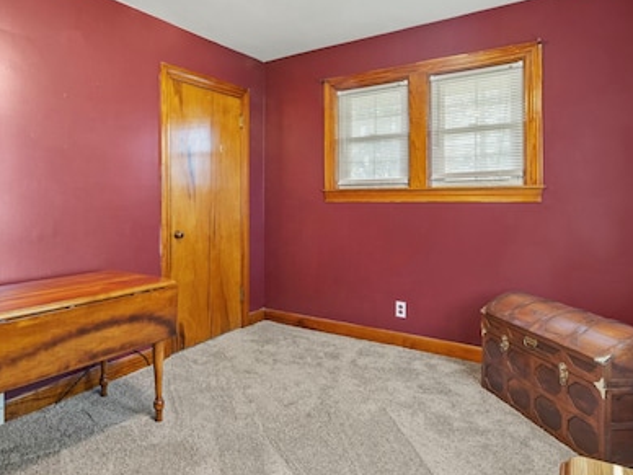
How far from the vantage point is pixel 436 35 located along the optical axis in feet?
10.4

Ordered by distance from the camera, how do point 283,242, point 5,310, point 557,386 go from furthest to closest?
point 283,242 → point 557,386 → point 5,310

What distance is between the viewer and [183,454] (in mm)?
1954

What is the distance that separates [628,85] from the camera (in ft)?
8.85

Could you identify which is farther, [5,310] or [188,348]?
[188,348]

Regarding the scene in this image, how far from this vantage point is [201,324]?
3420 millimetres

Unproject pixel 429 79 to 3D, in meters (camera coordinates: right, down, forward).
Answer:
(0.78, -1.12, 3.23)

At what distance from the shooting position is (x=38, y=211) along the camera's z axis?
224 centimetres

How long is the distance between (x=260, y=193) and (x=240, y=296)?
91 centimetres

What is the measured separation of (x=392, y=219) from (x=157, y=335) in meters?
1.94

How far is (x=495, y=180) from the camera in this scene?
3115 mm

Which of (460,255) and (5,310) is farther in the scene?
(460,255)

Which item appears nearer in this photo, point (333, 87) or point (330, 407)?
point (330, 407)

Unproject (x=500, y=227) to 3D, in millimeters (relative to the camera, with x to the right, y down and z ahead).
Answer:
(1156, -79, 3109)

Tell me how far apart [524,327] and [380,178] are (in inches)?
58.2

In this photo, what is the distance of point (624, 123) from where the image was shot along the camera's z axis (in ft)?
8.96

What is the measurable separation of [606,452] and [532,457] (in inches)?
10.7

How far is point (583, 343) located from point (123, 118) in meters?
2.67

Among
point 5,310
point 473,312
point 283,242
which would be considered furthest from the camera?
point 283,242

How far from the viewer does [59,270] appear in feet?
7.73

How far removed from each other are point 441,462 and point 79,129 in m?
2.44

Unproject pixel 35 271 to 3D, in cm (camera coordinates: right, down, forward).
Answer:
(-148, 18, 224)

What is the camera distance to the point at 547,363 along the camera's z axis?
7.61 feet
